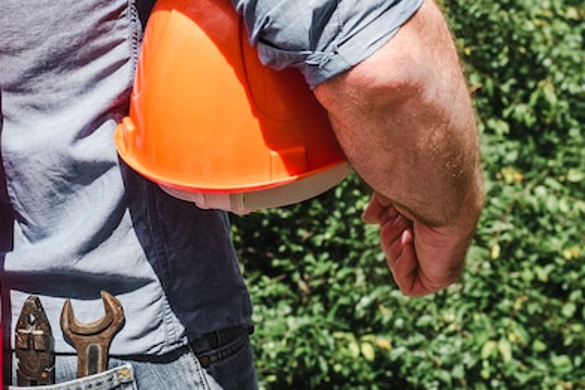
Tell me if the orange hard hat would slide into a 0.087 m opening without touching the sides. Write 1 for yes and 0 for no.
0
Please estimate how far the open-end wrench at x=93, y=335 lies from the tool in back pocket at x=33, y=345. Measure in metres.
0.06 m
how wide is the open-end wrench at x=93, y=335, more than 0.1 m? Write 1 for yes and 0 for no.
0
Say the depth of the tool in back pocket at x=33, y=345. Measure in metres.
1.39 m
